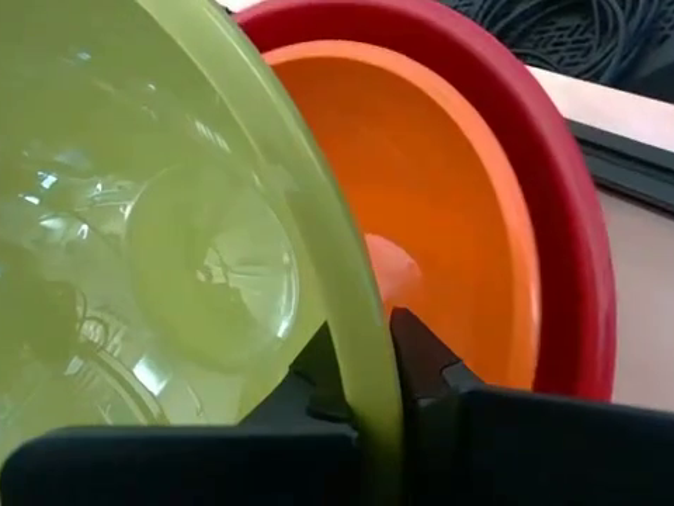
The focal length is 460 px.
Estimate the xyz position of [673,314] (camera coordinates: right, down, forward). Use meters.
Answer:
(0.144, 0.026, 0.208)

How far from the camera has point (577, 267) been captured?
0.13 m

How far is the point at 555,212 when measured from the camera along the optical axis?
0.447 ft

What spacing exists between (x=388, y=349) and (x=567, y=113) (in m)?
0.21

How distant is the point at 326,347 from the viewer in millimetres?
82

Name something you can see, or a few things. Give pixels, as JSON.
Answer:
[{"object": "orange bowl", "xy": [448, 211]}]

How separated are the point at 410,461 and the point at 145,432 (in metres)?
0.04

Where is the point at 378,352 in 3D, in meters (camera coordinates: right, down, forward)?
(0.006, 0.014, 0.066)

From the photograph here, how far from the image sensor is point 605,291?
0.417 feet

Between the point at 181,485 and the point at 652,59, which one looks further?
the point at 652,59

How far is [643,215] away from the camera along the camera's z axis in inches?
8.71

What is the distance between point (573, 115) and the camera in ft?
0.76

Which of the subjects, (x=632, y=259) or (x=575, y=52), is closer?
(x=632, y=259)

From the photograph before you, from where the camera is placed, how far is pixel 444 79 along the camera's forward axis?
15.6cm

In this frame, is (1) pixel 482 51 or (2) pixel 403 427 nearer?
(2) pixel 403 427

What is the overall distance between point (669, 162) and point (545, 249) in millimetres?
111

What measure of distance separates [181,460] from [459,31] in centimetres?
16.3

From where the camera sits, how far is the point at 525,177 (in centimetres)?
14.4
